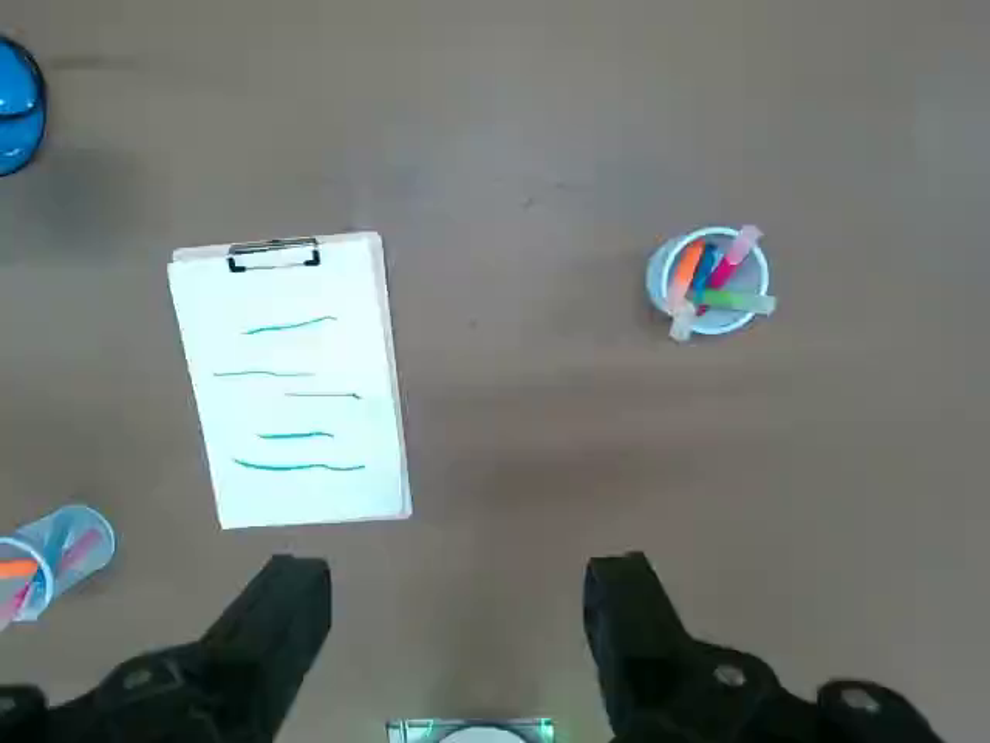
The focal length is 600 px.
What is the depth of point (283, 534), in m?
0.675
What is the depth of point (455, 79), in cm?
57.3
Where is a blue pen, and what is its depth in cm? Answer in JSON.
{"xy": [706, 267], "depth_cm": 54.6}
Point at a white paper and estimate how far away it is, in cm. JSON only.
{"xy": [286, 387], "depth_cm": 64.0}
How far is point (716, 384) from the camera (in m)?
0.618
